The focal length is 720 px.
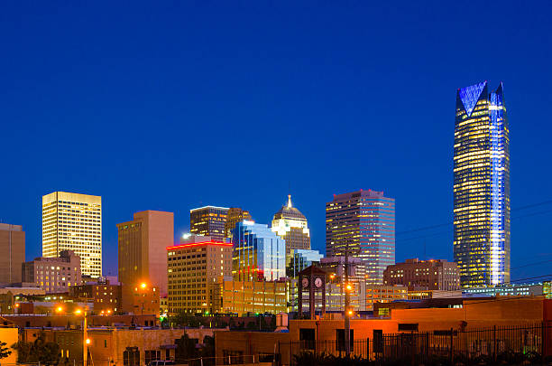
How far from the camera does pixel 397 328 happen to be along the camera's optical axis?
203ft

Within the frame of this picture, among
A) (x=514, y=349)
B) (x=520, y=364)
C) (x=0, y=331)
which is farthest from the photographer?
(x=0, y=331)

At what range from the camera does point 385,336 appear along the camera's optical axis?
4850 centimetres

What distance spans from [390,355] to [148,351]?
39.2 metres

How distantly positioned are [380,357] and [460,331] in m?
7.89

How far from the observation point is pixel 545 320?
48562 mm

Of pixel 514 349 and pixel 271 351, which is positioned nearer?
pixel 514 349

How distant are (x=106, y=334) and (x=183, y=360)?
873cm

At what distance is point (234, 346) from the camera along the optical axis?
70188mm

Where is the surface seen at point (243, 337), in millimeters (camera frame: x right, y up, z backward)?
(-3106, -14962, -69500)

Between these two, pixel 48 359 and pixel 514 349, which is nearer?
pixel 514 349

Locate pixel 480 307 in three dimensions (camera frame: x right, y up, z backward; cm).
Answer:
(1608, -980, -5641)

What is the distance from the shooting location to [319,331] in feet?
209

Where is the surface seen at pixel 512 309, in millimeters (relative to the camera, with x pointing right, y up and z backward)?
(17629, -9402, -53344)

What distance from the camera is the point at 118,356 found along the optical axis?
6981 cm

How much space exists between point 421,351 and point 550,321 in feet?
35.1

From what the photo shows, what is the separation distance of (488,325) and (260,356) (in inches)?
877

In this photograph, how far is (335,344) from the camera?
61.9 meters

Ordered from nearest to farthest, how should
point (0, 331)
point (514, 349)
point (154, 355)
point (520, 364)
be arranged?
point (520, 364) → point (514, 349) → point (0, 331) → point (154, 355)

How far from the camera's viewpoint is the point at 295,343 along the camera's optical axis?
208 feet

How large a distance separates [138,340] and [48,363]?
1099 centimetres

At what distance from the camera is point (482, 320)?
2141 inches

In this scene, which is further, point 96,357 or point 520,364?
point 96,357
